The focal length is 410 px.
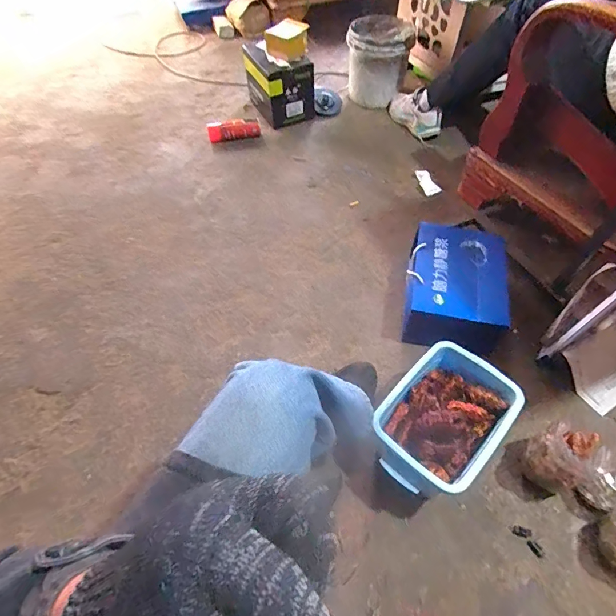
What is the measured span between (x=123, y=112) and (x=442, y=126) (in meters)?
1.26

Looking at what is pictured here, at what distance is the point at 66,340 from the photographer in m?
1.02

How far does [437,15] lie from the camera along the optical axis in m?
1.59

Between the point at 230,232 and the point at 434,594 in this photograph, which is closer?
the point at 434,594

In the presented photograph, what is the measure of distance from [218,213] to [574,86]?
41.24 inches

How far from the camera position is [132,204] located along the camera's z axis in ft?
4.34

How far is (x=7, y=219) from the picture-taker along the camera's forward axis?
1262 millimetres

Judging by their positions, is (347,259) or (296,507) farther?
(347,259)

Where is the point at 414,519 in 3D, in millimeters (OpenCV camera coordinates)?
(210, 417, 802)

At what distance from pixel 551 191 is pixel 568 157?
0.317 ft

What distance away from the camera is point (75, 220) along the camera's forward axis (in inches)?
50.37

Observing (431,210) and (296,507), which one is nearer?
(296,507)

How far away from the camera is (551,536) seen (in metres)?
0.79

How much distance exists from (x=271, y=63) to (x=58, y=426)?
143.1 centimetres

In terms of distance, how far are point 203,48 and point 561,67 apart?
72.16 inches

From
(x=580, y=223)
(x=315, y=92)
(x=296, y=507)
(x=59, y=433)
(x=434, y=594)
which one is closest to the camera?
(x=296, y=507)

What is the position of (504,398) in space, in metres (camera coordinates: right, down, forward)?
(0.383, 0.176, 0.793)

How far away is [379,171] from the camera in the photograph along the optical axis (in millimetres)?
1464

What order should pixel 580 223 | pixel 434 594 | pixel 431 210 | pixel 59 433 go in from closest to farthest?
pixel 434 594, pixel 59 433, pixel 580 223, pixel 431 210

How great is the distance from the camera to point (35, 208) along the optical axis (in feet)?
4.24

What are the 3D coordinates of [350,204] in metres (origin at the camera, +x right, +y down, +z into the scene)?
(0.143, -0.347, 1.370)

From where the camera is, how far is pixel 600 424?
0.87 m

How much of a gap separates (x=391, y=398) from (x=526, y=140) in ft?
2.84
